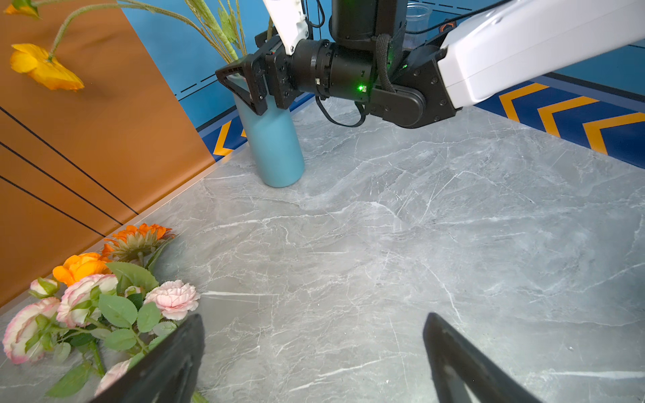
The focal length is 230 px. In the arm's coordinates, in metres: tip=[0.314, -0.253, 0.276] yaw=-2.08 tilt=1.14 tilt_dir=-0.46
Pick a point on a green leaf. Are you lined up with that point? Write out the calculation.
Green leaf: pixel (117, 308)
Where the gripper would land if it went straight down: (334, 368)
Error right in the picture ≈ -0.282 m
Error up in the picture ≈ 0.064 m
Picture right, in the arm's axes = (cos(yaw), sin(yaw)) = (cos(-2.08), sin(-2.08)) = (-0.487, -0.873)
Picture up, in the arm's axes = (-sin(yaw), cos(yaw)) = (0.873, -0.487)
Move = error right × picture right + error up × picture up = -0.282 × (-0.487, -0.873) + 0.064 × (0.873, -0.487) = (0.193, 0.215) m
Target = tip + move = (0.314, -0.253) + (0.193, 0.215) = (0.507, -0.038) m
Length of the move = √(0.193² + 0.215²) = 0.289 m
Lined up (within 0.02 m)? 0.289 ≥ 0.02, so no
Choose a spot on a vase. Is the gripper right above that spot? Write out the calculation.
Vase: pixel (272, 136)
Where the gripper would land if it went straight down: (334, 368)
Error right in the picture ≈ -0.081 m
Error up in the picture ≈ 0.299 m
Picture right, in the arm's axes = (cos(yaw), sin(yaw)) = (cos(-2.08), sin(-2.08)) = (-0.487, -0.873)
Picture up, in the arm's axes = (-sin(yaw), cos(yaw)) = (0.873, -0.487)
Move = error right × picture right + error up × picture up = -0.081 × (-0.487, -0.873) + 0.299 × (0.873, -0.487) = (0.300, -0.075) m
Target = tip + move = (0.314, -0.253) + (0.300, -0.075) = (0.614, -0.328) m
Length of the move = √(0.300² + (-0.075)²) = 0.309 m
Lined up (within 0.02 m)? 0.309 ≥ 0.02, so no
